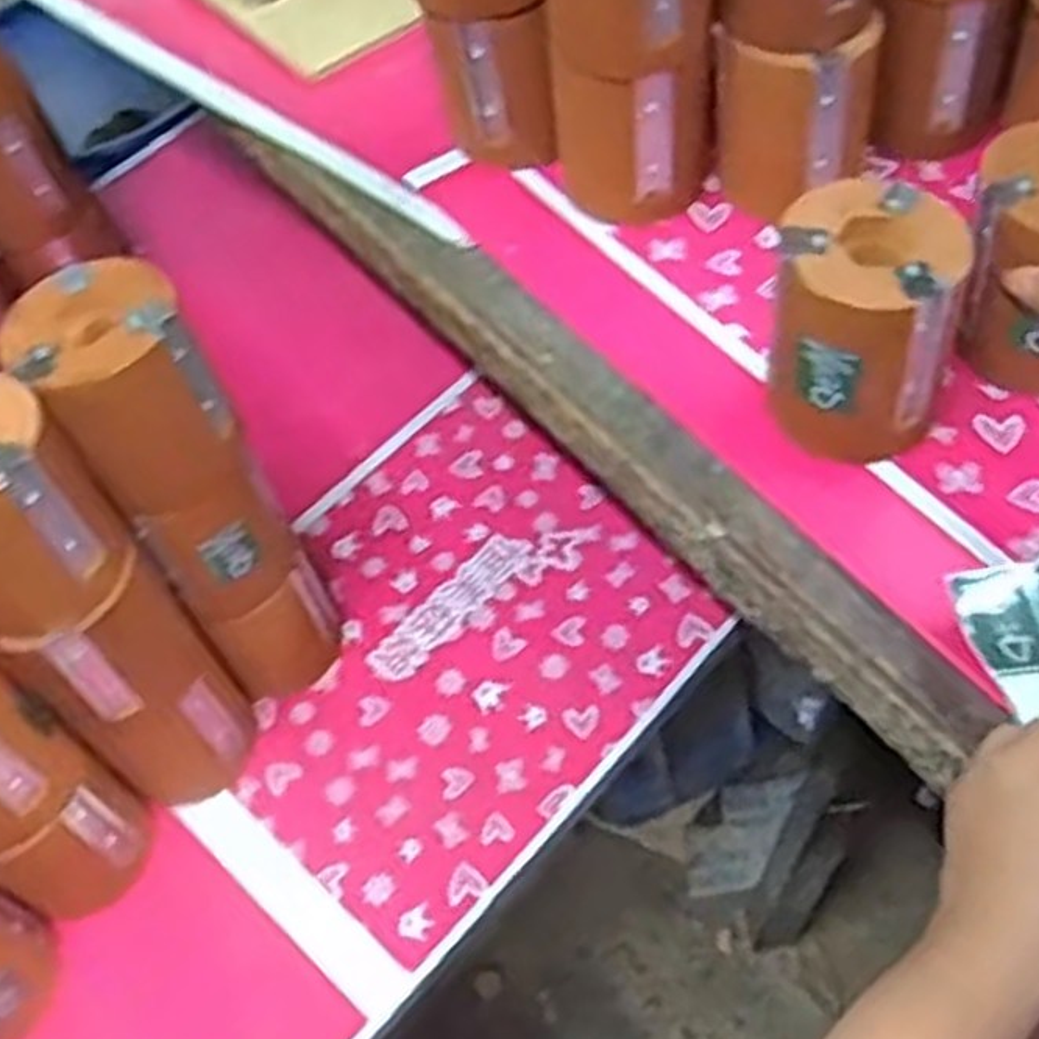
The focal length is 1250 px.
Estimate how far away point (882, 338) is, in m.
0.507
